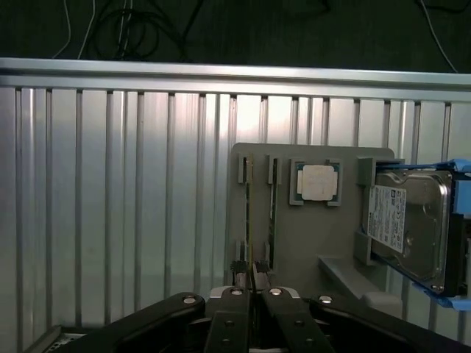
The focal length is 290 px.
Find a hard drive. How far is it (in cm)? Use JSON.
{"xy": [409, 222], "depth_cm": 26.6}
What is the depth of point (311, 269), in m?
0.373
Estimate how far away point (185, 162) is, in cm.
37.8
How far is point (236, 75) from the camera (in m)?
0.371
